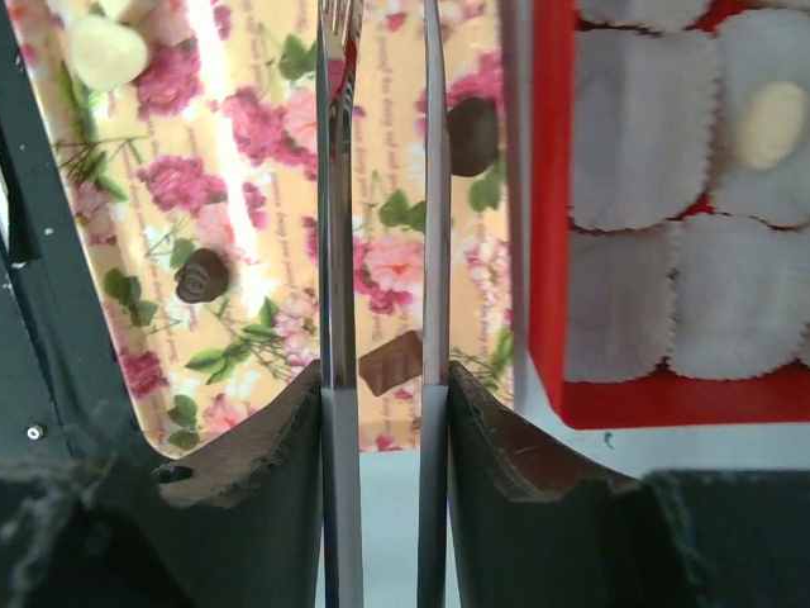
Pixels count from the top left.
[request] Determine the left-right offset of the red box at (797, 395) from the fingertips. In cm, please. Format: JSON Positive means right.
[reply] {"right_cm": 19.4}
[request] if the hand moves 3 cm straight ahead, does it still fall short of the red box at (797, 395)
Format: JSON
[reply] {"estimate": true}
